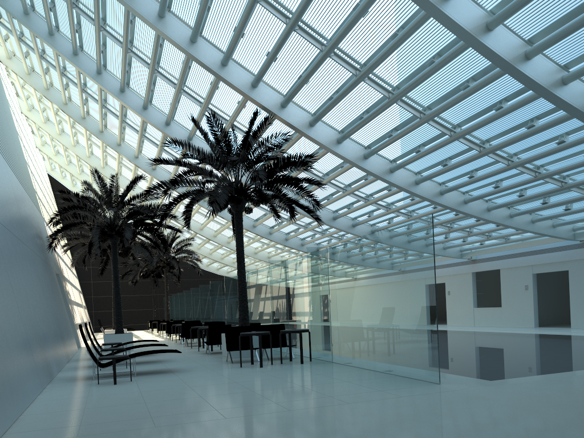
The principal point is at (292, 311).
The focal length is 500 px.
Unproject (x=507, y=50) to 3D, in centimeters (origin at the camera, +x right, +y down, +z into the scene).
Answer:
(390, -472, 900)

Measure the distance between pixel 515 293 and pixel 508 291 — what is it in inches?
16.3

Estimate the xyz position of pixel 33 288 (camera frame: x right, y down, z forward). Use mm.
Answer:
(-6099, -548, 11724)

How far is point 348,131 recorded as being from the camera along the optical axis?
13.9 m

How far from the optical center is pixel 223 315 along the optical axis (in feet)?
72.2

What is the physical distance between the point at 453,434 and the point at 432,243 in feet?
12.3

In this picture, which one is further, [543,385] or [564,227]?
[564,227]

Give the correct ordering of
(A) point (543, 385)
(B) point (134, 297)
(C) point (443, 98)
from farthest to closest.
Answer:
1. (B) point (134, 297)
2. (C) point (443, 98)
3. (A) point (543, 385)

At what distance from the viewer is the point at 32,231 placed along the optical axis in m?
15.4

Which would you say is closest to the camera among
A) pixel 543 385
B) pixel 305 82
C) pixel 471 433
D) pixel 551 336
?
pixel 471 433

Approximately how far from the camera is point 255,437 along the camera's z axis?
500 cm

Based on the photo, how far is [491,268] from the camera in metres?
22.9

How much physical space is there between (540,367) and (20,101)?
30219 mm

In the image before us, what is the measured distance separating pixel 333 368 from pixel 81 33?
15.0m

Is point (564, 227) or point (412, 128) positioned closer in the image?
point (412, 128)

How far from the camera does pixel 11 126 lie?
1890 centimetres

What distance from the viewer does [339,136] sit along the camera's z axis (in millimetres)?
14637

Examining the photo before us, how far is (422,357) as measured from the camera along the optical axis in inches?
319

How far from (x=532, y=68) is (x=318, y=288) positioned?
590 centimetres

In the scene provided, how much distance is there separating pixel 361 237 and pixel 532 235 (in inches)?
500

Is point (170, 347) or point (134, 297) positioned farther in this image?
point (134, 297)

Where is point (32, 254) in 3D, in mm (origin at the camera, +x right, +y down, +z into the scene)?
(-7106, -1575, 13631)

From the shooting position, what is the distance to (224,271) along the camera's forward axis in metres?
44.3
